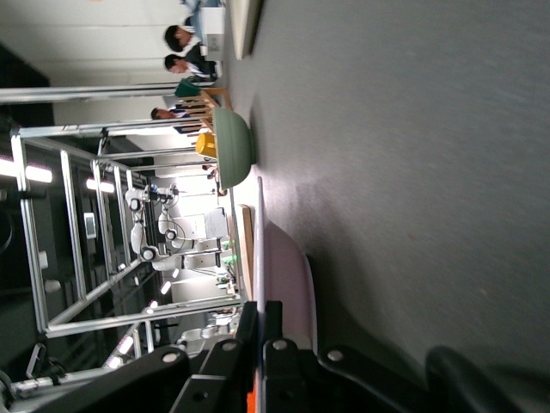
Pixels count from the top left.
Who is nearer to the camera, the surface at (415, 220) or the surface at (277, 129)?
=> the surface at (415, 220)
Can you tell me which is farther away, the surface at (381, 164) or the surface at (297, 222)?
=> the surface at (297, 222)
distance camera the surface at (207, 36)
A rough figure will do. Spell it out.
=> one hundred ten centimetres
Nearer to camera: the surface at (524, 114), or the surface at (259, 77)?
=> the surface at (524, 114)
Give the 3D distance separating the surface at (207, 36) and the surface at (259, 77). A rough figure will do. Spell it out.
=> eighty-four centimetres
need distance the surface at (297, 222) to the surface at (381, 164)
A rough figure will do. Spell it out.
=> fifteen centimetres
